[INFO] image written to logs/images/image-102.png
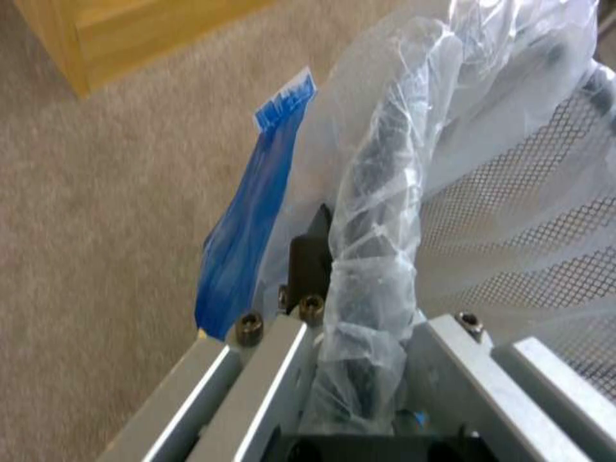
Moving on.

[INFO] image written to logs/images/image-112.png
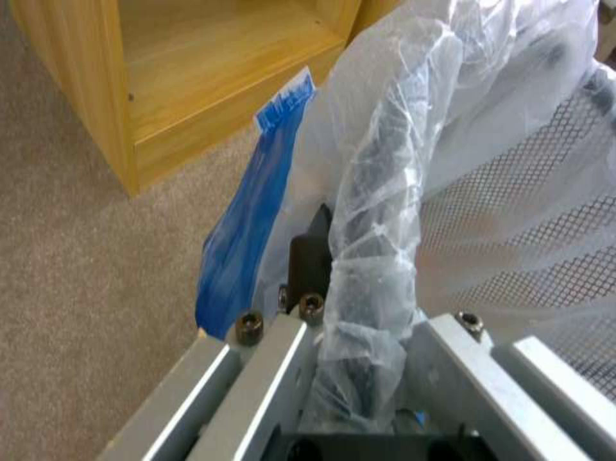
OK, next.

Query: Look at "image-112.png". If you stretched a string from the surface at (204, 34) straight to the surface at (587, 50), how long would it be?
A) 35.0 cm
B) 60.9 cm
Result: B
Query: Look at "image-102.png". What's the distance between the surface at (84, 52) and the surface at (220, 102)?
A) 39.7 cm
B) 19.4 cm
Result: B
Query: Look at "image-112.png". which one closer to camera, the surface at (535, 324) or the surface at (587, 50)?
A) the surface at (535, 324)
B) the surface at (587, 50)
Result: B
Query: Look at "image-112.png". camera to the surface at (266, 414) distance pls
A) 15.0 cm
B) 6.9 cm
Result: B
